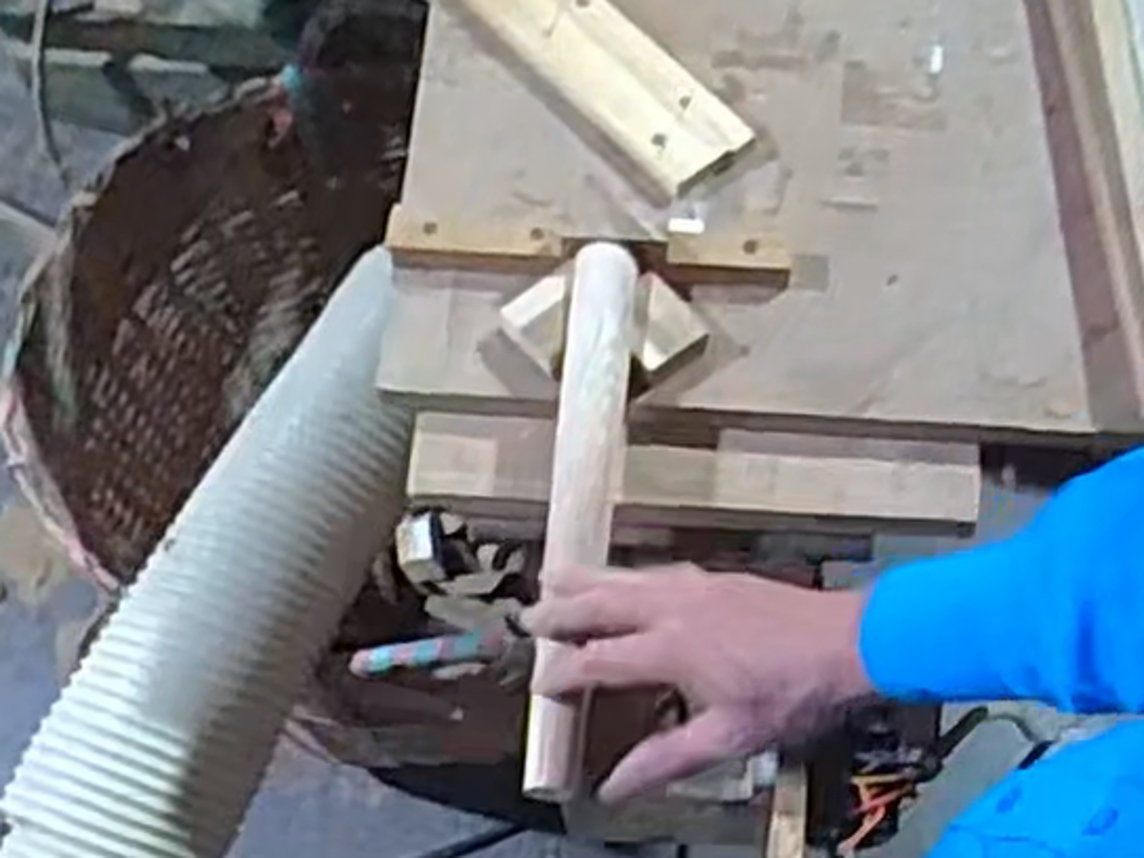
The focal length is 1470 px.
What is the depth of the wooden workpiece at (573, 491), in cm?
82.4
